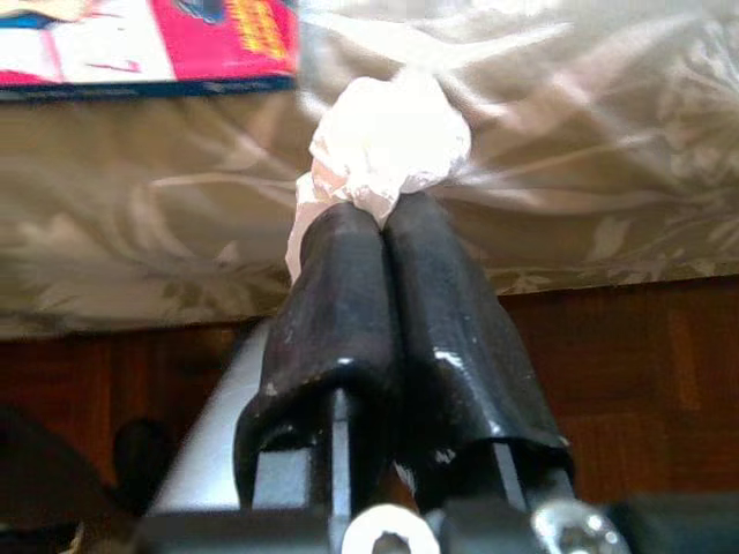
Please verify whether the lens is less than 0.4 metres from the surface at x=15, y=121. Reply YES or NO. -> YES.
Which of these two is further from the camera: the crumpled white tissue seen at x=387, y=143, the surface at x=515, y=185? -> The surface at x=515, y=185.
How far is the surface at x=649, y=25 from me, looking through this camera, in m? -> Approximately 0.182 metres.
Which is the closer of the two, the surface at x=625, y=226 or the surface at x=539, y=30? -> The surface at x=539, y=30.
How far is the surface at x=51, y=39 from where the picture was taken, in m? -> Approximately 0.177 metres.
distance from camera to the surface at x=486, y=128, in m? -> Approximately 0.199 metres.
